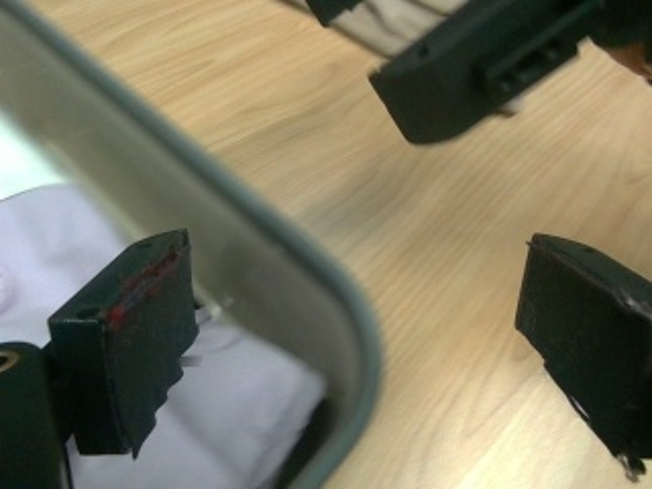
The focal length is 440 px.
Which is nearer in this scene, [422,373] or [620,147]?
[422,373]

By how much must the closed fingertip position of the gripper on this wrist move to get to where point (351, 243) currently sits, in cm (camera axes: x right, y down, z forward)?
(0.7, -0.7, 13.8)

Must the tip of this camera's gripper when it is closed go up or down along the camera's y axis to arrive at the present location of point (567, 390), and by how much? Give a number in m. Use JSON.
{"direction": "down", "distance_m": 0.021}

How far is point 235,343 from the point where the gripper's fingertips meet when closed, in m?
0.053

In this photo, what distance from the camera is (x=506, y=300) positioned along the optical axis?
0.808ft

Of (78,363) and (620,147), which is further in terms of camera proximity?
(620,147)

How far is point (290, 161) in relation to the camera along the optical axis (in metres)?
0.279

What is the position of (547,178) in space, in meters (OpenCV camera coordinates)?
(0.155, -0.046, 0.312)

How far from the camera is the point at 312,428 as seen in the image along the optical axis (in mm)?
128

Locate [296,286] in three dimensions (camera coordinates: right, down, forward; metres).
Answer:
(-0.010, 0.014, 0.145)

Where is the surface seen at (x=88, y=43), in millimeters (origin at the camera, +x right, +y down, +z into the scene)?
(-174, -147, 316)

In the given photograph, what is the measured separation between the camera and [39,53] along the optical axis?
187 mm

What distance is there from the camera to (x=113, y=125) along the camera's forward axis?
6.83 inches

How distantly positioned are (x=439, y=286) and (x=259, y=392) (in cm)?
14.1

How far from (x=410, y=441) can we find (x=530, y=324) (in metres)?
0.121

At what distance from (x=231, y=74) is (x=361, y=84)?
0.098 meters

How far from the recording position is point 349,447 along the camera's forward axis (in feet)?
0.355

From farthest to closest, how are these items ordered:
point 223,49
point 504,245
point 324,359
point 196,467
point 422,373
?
point 223,49
point 504,245
point 422,373
point 324,359
point 196,467

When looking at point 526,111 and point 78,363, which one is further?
point 526,111

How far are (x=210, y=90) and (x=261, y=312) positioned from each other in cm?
20.3

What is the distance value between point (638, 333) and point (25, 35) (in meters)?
0.240

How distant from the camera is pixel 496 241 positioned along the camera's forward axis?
0.270 m

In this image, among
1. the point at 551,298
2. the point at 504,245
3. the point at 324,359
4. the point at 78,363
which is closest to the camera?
the point at 78,363

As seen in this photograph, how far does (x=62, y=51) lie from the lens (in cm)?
17.6

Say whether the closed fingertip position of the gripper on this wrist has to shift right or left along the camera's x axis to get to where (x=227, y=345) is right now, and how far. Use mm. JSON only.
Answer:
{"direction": "left", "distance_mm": 39}

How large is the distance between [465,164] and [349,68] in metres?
0.122

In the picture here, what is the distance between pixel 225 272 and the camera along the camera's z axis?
6.67 inches
